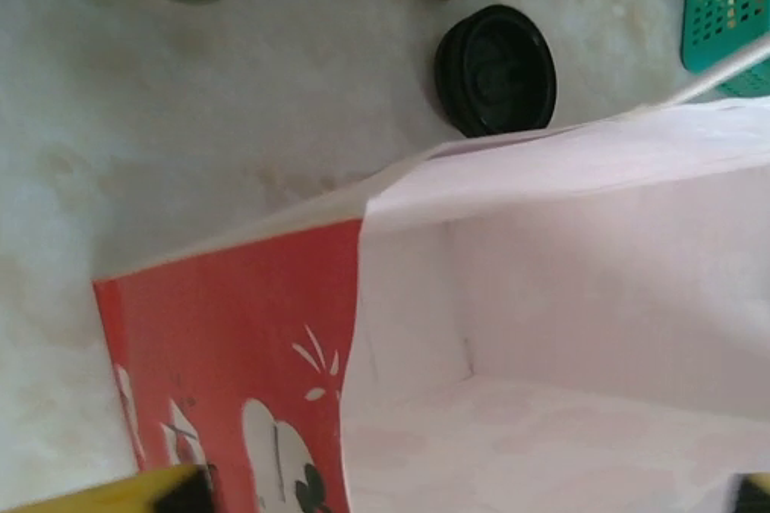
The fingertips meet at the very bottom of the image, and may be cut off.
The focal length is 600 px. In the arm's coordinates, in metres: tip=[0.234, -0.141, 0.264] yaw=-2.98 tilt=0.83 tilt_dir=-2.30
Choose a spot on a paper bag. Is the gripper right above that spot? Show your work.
Paper bag: at (473, 393)
Going straight down, the gripper lands at: (137, 361)
Error right in the image ~ 0.183 m
Error up in the image ~ -0.029 m
Image right, in the arm's axes = (cos(yaw), sin(yaw)) = (cos(-2.98), sin(-2.98)) = (-0.987, -0.161)
Image up, in the arm's axes = (-sin(yaw), cos(yaw)) = (0.161, -0.987)
Move = error right * image right + error up * image up = 0.183 * (-0.987, -0.161) + (-0.029) * (0.161, -0.987) = (-0.185, -0.001) m
Goal = tip + move = (0.234, -0.141) + (-0.185, -0.001) = (0.049, -0.142) m
Distance to move = sqrt((-0.185)**2 + (-0.001)**2) = 0.185 m
Lined up (within 0.02 m)? 0.185 >= 0.02, so no
